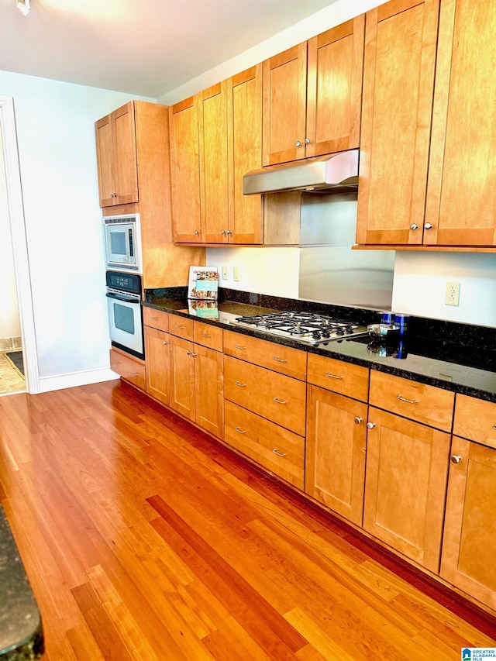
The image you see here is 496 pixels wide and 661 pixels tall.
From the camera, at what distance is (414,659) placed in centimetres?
154

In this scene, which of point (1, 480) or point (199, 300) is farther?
point (199, 300)

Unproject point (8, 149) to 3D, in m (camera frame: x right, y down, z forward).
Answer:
(-1.99, -1.51, 3.79)

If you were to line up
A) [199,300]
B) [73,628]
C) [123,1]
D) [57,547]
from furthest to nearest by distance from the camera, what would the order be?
[199,300], [123,1], [57,547], [73,628]

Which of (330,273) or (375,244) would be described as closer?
(375,244)

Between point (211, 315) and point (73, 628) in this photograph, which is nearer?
point (73, 628)

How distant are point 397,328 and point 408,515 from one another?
33.0 inches

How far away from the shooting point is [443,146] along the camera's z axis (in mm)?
1820

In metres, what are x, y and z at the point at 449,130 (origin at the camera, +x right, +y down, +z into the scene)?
(0.79, -0.78, 1.79)

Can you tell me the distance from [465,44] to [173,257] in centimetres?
262

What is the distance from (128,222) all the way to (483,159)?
280 centimetres

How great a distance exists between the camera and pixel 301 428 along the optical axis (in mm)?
2332

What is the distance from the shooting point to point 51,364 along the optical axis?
166 inches

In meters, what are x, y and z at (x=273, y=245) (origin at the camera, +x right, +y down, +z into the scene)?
(0.16, -0.54, 2.92)

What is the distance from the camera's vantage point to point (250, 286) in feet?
11.7

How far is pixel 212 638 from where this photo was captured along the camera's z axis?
1.63 m

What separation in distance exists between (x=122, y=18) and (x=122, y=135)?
3.45ft

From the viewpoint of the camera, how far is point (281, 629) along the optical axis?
5.48 ft

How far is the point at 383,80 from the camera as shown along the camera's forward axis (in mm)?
2008

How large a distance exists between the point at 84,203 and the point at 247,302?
1.87 meters

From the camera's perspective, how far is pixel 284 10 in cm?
263

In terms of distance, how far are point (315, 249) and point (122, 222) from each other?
1.79 meters

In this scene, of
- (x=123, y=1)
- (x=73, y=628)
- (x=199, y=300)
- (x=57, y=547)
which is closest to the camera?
(x=73, y=628)
